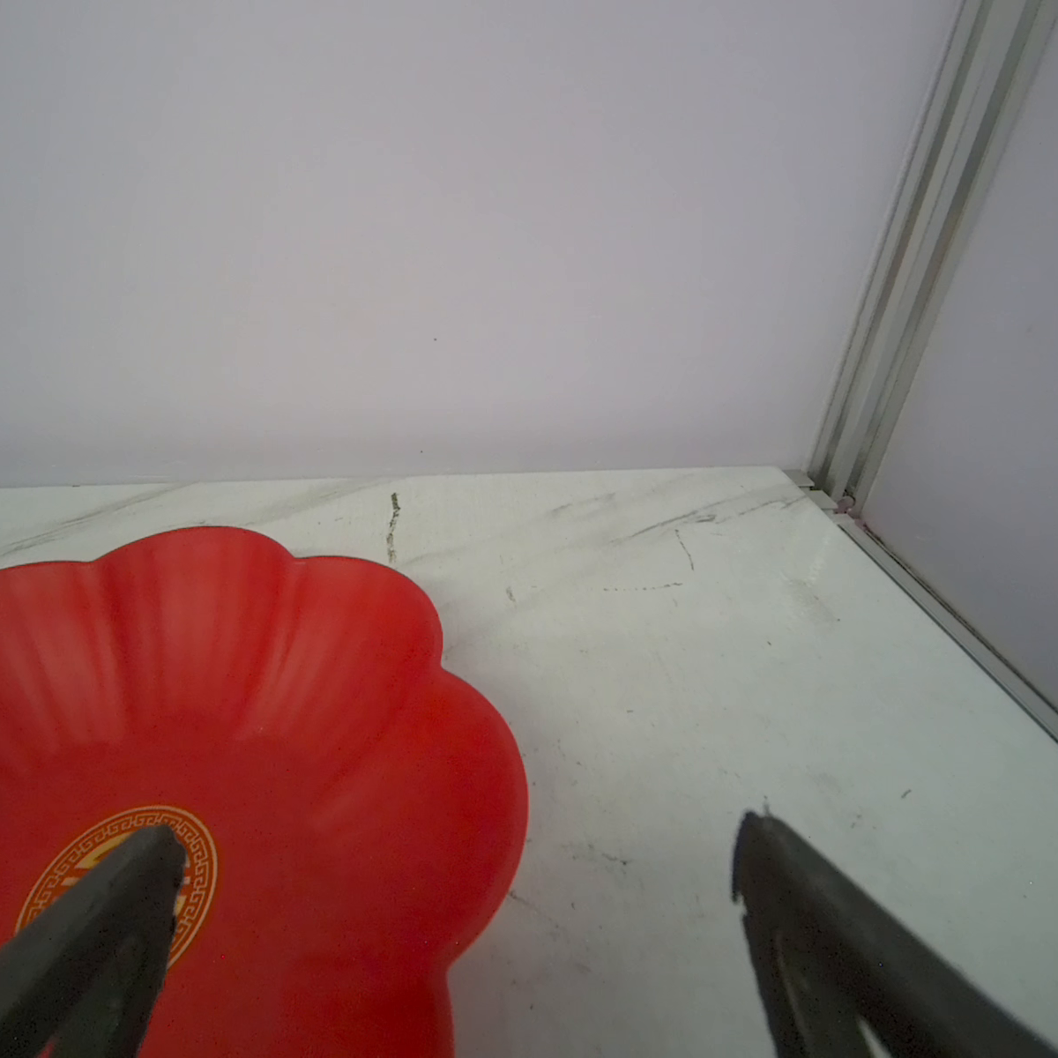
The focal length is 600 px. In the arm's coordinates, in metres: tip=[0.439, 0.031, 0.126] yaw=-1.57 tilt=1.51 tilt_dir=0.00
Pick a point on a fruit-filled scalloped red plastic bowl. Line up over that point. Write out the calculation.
Fruit-filled scalloped red plastic bowl: at (211, 685)
Where the gripper would land: (446, 1026)
Error right in the picture: about -0.099 m
Error up in the picture: about 0.127 m
Picture right, in the arm's axes = (cos(yaw), sin(yaw)) = (cos(-1.57), sin(-1.57)) = (0.001, -1.000)
Picture up, in the arm's axes = (-sin(yaw), cos(yaw)) = (1.000, 0.001)
Move = error right * picture right + error up * picture up = -0.099 * (0.001, -1.000) + 0.127 * (1.000, 0.001) = (0.127, 0.099) m
New position = tip + move = (0.439, 0.031) + (0.127, 0.099) = (0.566, 0.130) m
Distance to move = sqrt(0.127^2 + 0.099^2) = 0.161 m
Lined up to begin with (within 0.02 m)? 0.161 >= 0.02, so no
